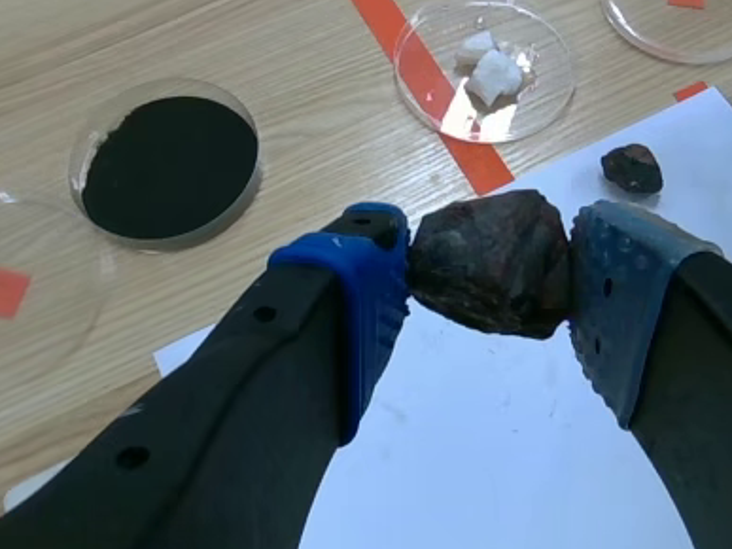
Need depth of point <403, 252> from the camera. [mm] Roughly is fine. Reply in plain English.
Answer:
Point <403, 252> has a depth from the camera of 139 mm.
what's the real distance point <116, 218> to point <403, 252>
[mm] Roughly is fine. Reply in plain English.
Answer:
Point <116, 218> and point <403, 252> sit about 238 mm from each other.
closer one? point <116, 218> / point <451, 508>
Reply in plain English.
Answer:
Comparing point <116, 218> and point <451, 508>, the smaller distance from the camera belongs to point <451, 508>.
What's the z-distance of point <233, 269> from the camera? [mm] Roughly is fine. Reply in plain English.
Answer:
The distance between the camera and point <233, 269> comes out to 335 mm.
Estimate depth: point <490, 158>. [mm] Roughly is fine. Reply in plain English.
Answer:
Point <490, 158> sits 349 mm from the camera.
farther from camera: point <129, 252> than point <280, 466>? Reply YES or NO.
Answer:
YES
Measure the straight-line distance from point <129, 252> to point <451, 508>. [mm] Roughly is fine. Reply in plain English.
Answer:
The distance separating point <129, 252> and point <451, 508> is roughly 179 mm.
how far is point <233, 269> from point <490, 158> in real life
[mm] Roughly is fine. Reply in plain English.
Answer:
The distance separating point <490, 158> and point <233, 269> is roughly 130 mm.
